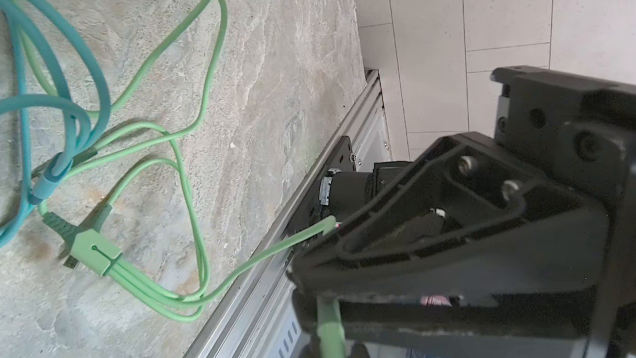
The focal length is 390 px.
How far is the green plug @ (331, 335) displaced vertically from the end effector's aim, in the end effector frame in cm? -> Up: 0.9 cm.
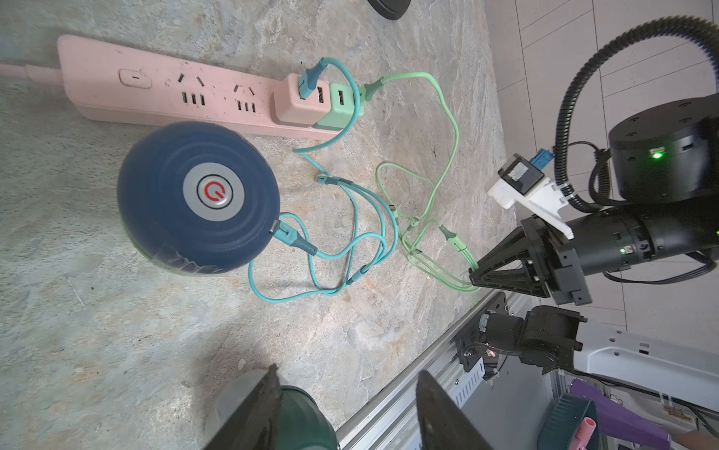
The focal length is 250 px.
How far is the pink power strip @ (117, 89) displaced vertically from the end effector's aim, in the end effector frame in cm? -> Up: 9.5 cm.
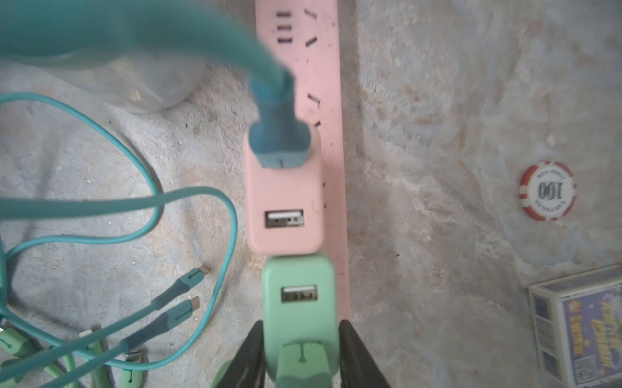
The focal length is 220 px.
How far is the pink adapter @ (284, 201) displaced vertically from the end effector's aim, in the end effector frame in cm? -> Up: 5.7 cm.
